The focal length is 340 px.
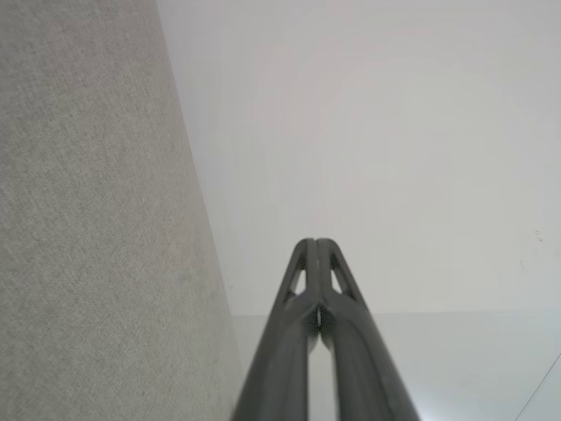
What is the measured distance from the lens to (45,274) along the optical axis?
182mm

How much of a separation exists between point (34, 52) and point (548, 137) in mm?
621

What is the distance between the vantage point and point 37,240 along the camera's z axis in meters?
0.177

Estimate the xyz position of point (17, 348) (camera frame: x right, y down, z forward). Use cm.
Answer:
(-12.1, 6.4, 16.8)

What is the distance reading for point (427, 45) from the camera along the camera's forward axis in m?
0.444

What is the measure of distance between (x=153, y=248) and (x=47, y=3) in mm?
166

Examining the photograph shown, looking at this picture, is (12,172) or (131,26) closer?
(12,172)

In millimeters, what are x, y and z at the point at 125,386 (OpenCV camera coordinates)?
(-101, 115, 236)

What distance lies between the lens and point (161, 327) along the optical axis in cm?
27.9

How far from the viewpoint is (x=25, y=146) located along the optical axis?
171 millimetres

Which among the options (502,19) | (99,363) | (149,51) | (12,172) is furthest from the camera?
(502,19)

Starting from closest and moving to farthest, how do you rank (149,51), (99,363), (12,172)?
(12,172)
(99,363)
(149,51)

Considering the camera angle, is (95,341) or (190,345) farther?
(190,345)

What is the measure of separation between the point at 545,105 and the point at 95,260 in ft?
1.934

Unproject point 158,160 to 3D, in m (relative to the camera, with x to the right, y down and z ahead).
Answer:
(-0.098, -0.041, 0.288)

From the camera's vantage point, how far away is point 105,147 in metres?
0.226

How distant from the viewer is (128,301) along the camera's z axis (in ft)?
0.792

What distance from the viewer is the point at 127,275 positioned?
24.2 centimetres

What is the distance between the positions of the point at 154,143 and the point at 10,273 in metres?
0.146

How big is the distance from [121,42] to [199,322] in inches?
9.88

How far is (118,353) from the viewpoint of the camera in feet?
0.758

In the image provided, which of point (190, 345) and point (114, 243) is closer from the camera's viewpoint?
point (114, 243)

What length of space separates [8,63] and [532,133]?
1.996 feet
